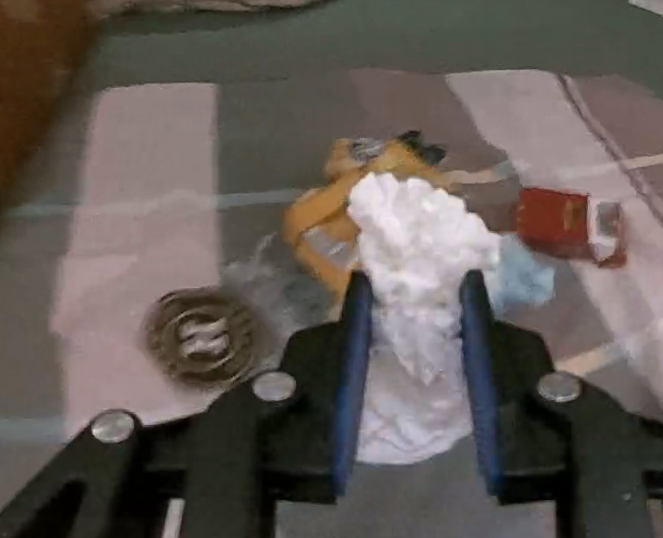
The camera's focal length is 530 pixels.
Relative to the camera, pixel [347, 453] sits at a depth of 0.071 metres.
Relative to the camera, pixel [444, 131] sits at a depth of 0.517 metres.
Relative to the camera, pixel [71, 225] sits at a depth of 0.402 metres.
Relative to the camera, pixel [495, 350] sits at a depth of 0.087 metres.
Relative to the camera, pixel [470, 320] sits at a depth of 0.099 metres.
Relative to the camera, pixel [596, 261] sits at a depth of 0.402 metres.
